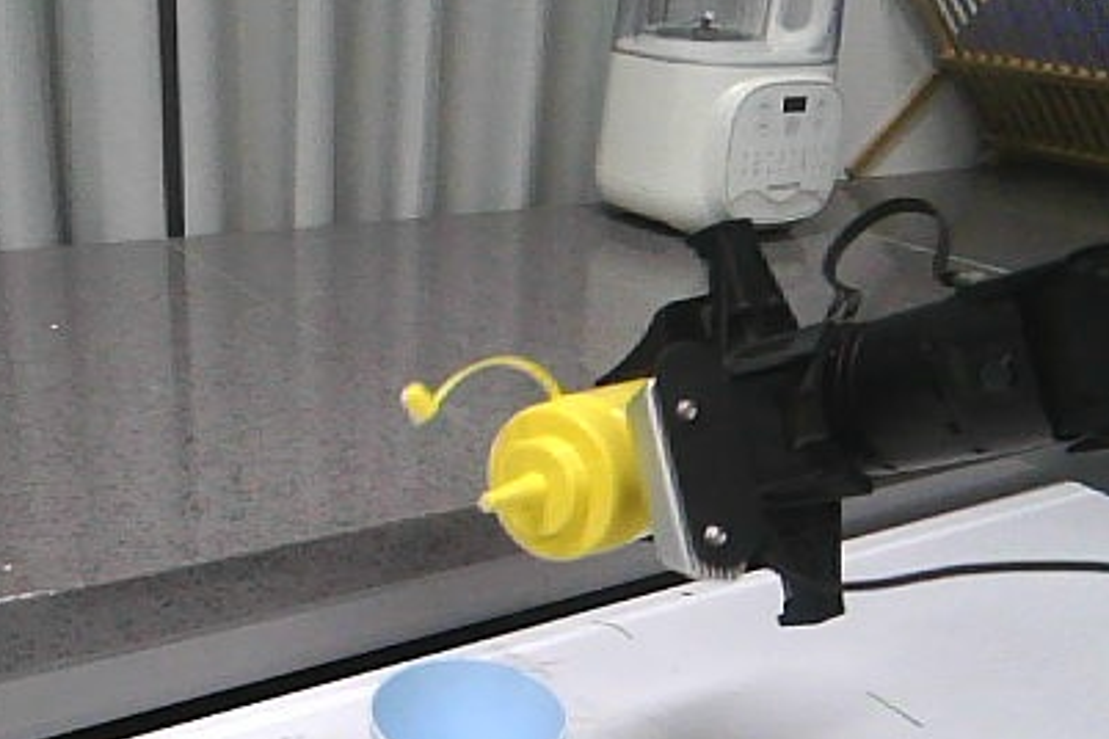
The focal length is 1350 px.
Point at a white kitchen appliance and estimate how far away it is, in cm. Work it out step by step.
Location: (721, 111)
Edges: (608, 82), (836, 90)
Apparent span = √((836 - 608)² + (90 - 82)²) = 228 px
Physical span ≈ 22.0 cm
Depth = focal length · physical span / apparent span = 1350 · 22.0 / 228 = 130.3 cm
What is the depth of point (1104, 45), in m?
1.525
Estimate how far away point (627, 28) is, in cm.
141.9
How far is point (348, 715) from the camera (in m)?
0.725
